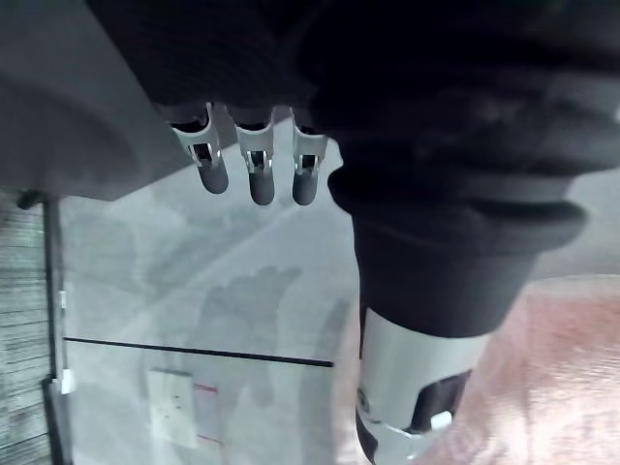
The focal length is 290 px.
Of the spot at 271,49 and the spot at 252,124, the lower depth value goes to the spot at 271,49.
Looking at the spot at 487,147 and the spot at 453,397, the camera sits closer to the spot at 487,147.
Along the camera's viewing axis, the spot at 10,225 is 20.6 inches out.
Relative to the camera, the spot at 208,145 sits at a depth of 5.8 inches.
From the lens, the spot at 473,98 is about 1.7 inches away.
